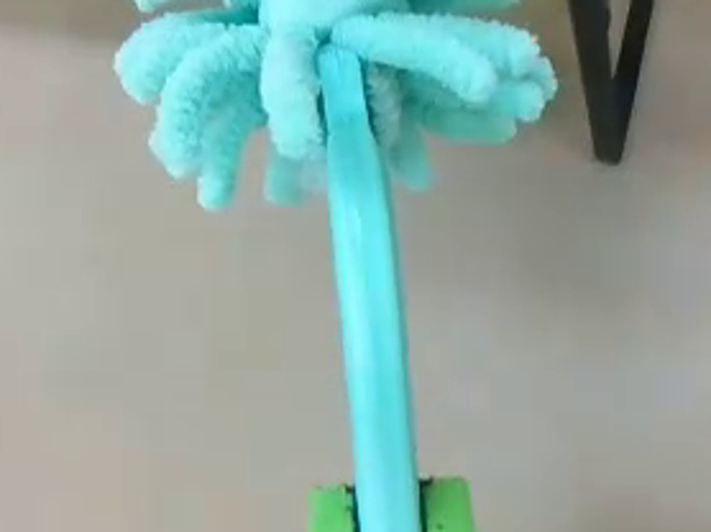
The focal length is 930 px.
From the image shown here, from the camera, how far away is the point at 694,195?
358mm

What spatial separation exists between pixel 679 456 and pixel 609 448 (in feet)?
0.091

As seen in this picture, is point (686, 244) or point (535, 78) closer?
point (535, 78)

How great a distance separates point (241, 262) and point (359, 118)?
0.969 feet

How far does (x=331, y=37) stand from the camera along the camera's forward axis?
0.145 metres

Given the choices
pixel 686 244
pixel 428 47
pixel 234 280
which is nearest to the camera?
pixel 428 47

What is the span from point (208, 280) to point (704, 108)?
23.7cm

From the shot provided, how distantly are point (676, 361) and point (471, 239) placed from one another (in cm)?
10.0

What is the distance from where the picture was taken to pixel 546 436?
36.6 centimetres

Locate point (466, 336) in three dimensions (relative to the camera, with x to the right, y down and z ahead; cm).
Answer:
(4.6, 2.9, 38.6)

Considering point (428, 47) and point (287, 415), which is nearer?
point (428, 47)

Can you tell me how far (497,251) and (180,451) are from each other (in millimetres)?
175

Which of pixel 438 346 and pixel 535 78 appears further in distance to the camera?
pixel 438 346

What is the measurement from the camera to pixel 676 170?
0.362m

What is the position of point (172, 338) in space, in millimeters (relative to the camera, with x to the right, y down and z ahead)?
(-87, 35, 439)

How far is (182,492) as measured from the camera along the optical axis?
0.425 m

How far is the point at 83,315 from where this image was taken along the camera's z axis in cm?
45.8

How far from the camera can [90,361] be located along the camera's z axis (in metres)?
0.453

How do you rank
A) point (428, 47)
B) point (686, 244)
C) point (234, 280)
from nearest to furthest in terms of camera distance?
1. point (428, 47)
2. point (686, 244)
3. point (234, 280)

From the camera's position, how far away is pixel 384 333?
0.460 feet

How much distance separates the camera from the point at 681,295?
35.4cm

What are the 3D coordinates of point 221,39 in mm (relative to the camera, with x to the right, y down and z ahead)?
(-22, -37, 149)

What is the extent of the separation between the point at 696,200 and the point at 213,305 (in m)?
0.222
